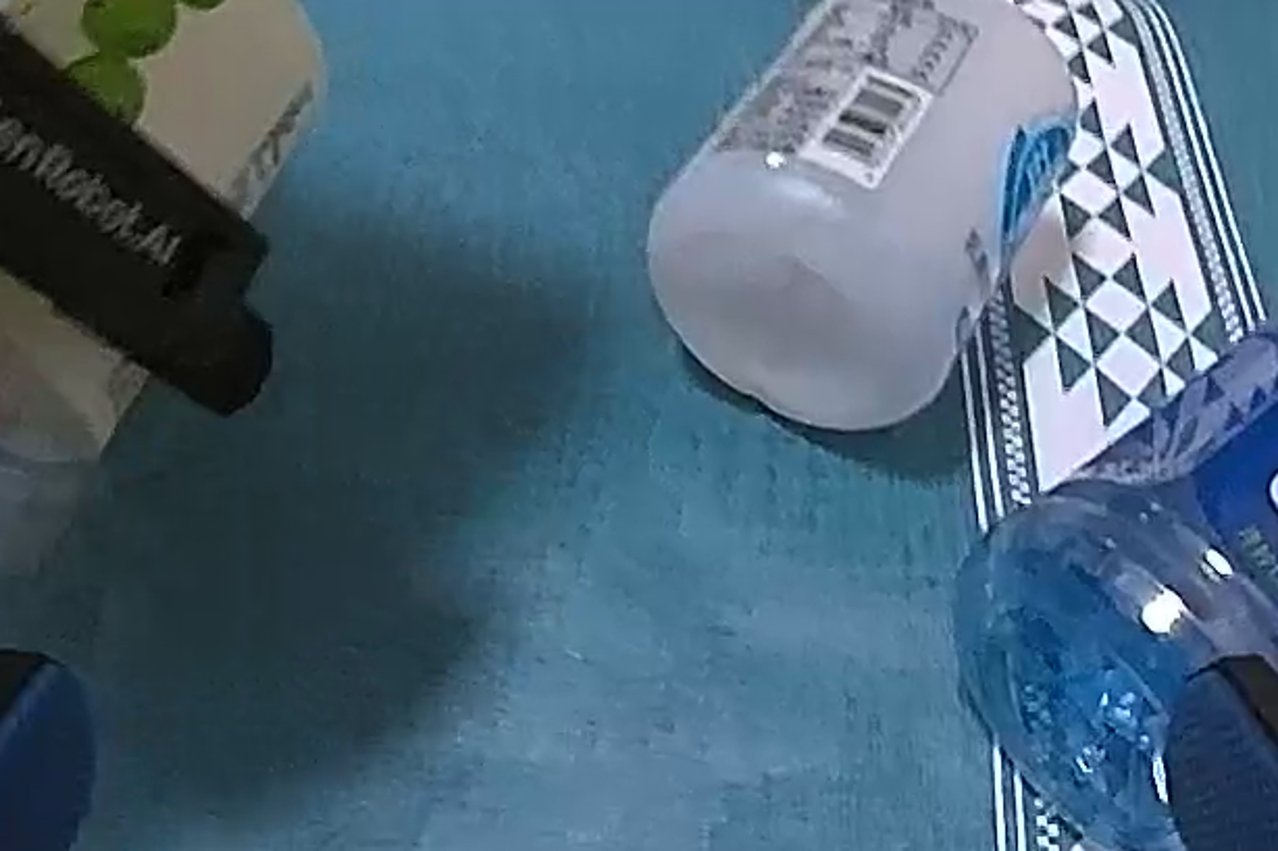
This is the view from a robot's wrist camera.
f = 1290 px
In image terms, the vertical direction the white cup must move to reach the teal cloth at pixel 535,762 is down.
The white cup, when compared with the teal cloth at pixel 535,762 in the photo, sits on the right.
